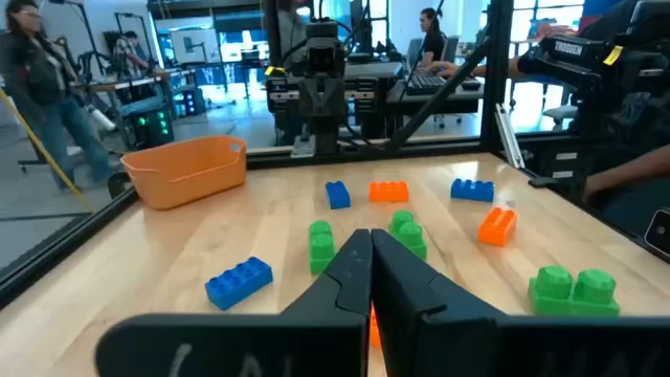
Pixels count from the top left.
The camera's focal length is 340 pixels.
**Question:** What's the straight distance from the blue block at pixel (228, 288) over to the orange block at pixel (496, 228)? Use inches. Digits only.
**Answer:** 12

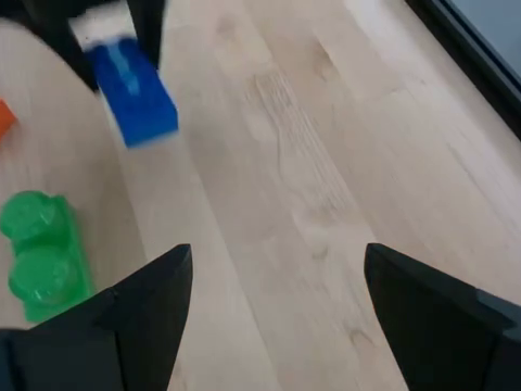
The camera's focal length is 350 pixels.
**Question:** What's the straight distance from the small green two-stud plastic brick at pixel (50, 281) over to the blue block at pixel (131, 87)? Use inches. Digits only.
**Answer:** 4

